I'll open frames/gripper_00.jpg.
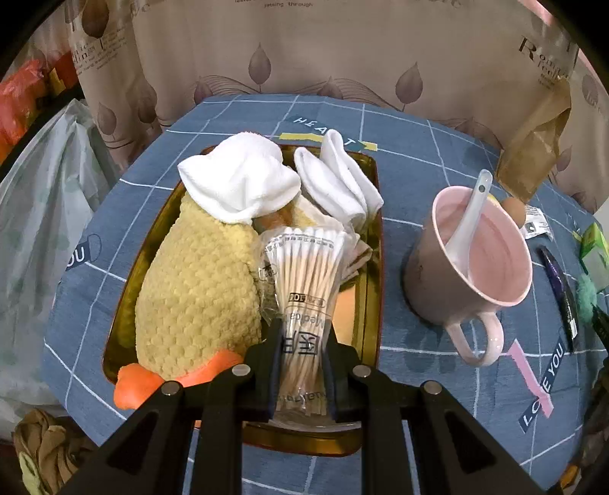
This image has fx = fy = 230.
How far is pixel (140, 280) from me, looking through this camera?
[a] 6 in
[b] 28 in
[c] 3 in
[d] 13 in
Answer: [a] 6 in
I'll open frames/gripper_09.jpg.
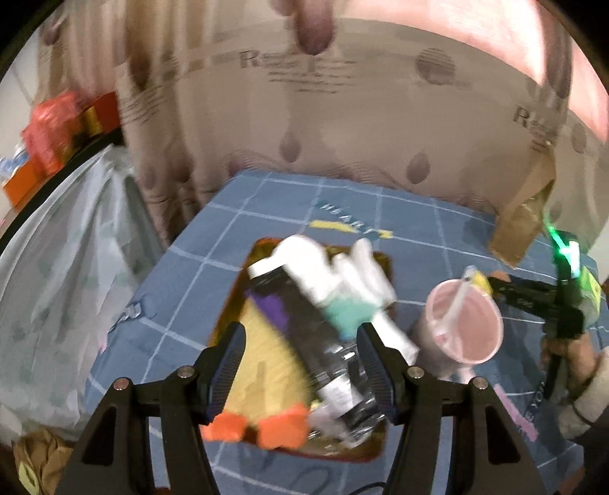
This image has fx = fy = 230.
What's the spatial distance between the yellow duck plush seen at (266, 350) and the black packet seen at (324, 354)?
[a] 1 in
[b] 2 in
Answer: [b] 2 in
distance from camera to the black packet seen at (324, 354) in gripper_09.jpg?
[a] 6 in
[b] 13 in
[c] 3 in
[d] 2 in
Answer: [a] 6 in
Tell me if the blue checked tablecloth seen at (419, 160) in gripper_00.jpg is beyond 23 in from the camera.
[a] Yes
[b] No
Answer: [b] No
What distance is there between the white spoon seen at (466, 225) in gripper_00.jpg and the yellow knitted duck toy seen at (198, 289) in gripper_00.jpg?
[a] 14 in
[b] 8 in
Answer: [b] 8 in
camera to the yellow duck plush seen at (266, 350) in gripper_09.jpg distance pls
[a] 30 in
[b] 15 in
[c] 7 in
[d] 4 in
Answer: [c] 7 in
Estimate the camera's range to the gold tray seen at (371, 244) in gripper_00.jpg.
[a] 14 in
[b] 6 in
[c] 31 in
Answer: [b] 6 in
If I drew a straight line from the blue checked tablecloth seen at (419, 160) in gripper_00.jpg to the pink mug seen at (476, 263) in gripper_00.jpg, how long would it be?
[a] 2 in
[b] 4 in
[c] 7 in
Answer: [c] 7 in
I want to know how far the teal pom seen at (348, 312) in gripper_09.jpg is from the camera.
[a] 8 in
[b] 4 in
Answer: [a] 8 in
